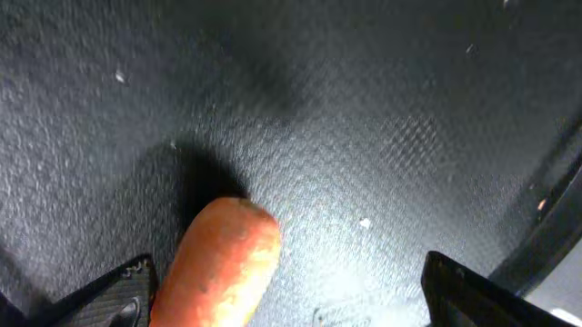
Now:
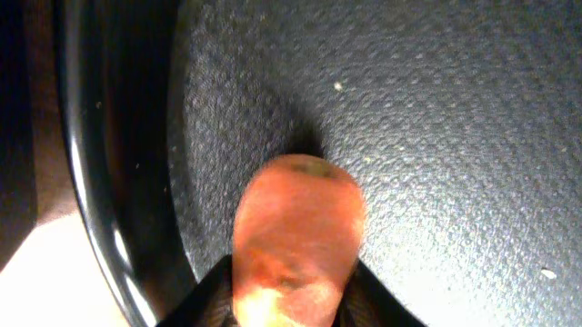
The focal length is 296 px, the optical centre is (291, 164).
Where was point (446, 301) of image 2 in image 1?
[291, 264]
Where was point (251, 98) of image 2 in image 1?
[21, 96]
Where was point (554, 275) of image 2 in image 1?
[370, 223]
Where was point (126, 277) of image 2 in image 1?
out of view
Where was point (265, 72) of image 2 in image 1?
[30, 67]
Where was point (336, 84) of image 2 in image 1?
[118, 76]
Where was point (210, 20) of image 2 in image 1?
out of view
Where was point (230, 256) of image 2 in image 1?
on the gripper
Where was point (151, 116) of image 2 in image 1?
out of view
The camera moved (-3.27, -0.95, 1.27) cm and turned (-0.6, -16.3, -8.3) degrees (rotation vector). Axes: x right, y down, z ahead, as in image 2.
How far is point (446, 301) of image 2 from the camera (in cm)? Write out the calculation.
Same point in image 1: (291, 264)
Lens distortion: small
Corrected for the turn = (291, 264) rotated by (0.6, 16.3, 8.3) degrees = (362, 269)
Shift in x = 362 − 446 = -84 px
Pixels from centre = 362 − 291 = 71 px
Depth = (focal length × move right − pixels from centre × move ahead) ÷ shift = (296 × (-3.27) − 71 × 1.27) ÷ (-84) = (-967.92 − 90.17) ÷ (-84) = -1058.09 ÷ (-84) = 12.6 cm
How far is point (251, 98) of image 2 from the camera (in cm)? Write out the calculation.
Same point in image 1: (21, 96)
Lens distortion: small
Corrected for the turn = (21, 96) rotated by (0.6, 16.3, 8.3) degrees = (155, 79)
Shift in x = 155 − 251 = -96 px
Pixels from centre = 155 − 291 = -136 px
Depth = (focal length × move right − pixels from centre × move ahead) ÷ shift = (296 × (-3.27) − (-136) × 1.27) ÷ (-96) = (-967.92 − (-172.72)) ÷ (-96) = -795.2 ÷ (-96) = 8.3 cm
